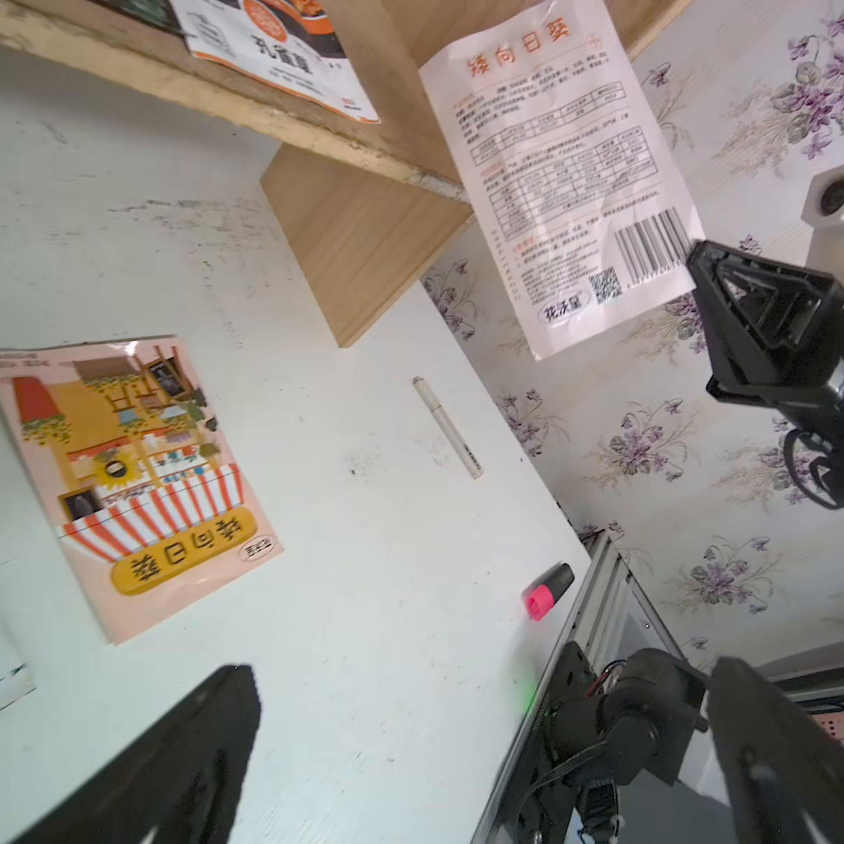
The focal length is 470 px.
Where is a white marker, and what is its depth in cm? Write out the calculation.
Location: (420, 385)
Opposite edges: (415, 377), (479, 476)
Apparent span = sqrt((479 - 415)^2 + (476 - 377)^2) = 118 px
Real span ≈ 13.4 cm
Distance = focal length * real span / apparent span = 470 * 13.4 / 118 = 53.4 cm
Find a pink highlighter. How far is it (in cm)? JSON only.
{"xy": [546, 590], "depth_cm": 54.6}
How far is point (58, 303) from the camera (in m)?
0.32
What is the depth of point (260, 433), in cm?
38.4
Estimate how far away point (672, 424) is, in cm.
67.4
